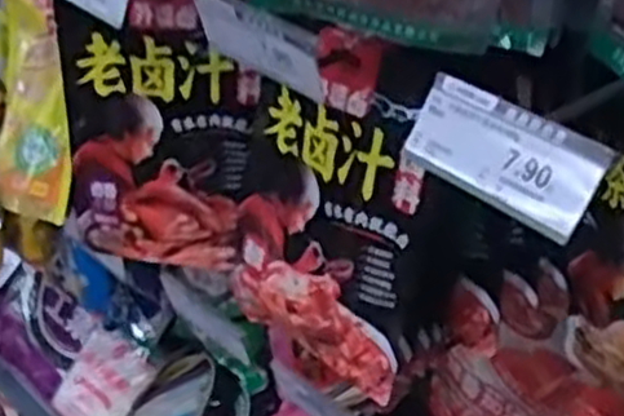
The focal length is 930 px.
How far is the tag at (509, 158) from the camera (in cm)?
42.3
